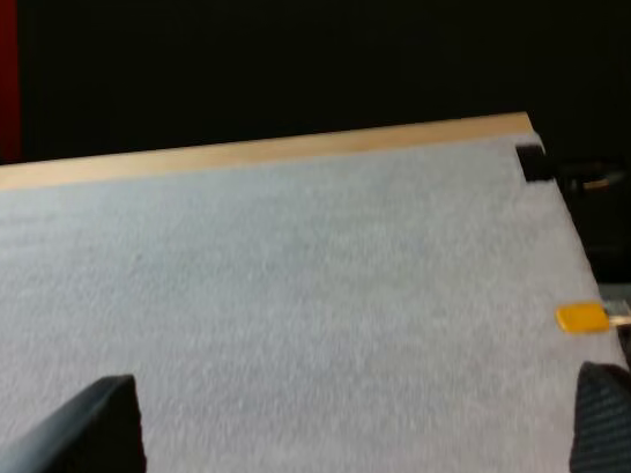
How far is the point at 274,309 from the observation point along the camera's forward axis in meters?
0.58

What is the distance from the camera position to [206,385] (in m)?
0.54

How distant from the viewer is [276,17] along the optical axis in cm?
125.3

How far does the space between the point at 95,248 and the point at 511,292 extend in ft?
1.26

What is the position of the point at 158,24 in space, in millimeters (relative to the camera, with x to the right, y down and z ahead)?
(-278, -376, 1276)

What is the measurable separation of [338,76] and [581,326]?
32.03 inches

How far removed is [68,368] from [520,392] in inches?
13.86

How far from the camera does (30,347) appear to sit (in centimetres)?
59.5

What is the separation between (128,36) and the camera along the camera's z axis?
1283mm

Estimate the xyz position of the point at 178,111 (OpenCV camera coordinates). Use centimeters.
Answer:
(-24.6, -22.4, 128.0)

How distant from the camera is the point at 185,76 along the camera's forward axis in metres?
1.27

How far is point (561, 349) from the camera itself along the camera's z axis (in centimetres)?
51.0

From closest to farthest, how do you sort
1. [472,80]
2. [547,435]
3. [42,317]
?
1. [547,435]
2. [42,317]
3. [472,80]

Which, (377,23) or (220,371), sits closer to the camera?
(220,371)

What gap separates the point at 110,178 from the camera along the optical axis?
0.76 meters

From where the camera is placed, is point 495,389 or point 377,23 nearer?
point 495,389

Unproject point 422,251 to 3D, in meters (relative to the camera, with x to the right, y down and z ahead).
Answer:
(0.094, 0.013, 0.616)

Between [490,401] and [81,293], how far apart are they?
36.5cm

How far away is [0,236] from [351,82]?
0.71m

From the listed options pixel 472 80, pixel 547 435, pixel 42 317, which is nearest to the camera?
pixel 547 435

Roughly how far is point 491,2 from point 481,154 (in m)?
0.61

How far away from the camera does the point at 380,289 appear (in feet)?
1.92
